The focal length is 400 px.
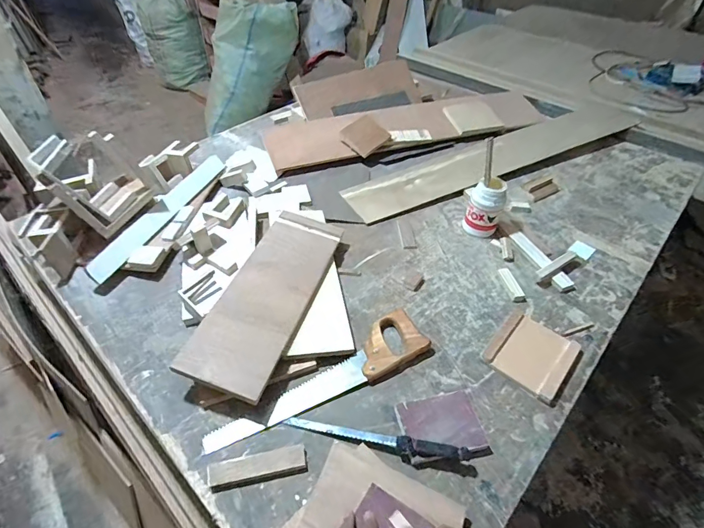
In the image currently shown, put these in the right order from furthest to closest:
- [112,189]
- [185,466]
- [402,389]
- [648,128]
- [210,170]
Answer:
1. [648,128]
2. [210,170]
3. [112,189]
4. [402,389]
5. [185,466]

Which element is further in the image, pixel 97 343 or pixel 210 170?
pixel 210 170

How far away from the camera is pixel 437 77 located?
171.6cm

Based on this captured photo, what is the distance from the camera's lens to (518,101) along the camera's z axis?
149.5 centimetres

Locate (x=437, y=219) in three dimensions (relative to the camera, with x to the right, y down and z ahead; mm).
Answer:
(218, -114, 1048)

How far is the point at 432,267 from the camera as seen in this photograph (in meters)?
0.921

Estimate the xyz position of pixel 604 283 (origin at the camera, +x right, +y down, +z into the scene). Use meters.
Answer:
(0.553, 0.044, 0.911)

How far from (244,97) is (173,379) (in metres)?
2.306

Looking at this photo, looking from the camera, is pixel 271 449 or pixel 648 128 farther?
pixel 648 128

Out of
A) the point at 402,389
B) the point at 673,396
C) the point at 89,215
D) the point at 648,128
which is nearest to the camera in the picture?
the point at 402,389

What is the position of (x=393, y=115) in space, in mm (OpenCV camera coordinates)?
(126, -459, 1248)

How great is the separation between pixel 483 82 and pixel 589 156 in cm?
56.9

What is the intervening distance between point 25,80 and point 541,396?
5.561 ft

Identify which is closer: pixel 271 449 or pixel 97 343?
pixel 271 449

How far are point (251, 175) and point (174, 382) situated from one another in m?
0.599

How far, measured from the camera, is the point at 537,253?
94.9 centimetres

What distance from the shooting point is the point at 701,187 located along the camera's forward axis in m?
1.184

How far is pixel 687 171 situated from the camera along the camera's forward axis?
124.1cm

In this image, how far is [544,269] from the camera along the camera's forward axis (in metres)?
0.902

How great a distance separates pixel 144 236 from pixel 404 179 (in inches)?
26.54

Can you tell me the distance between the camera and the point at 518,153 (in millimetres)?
1262

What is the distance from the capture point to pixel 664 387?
160.5 cm

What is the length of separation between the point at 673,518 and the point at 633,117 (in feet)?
4.264
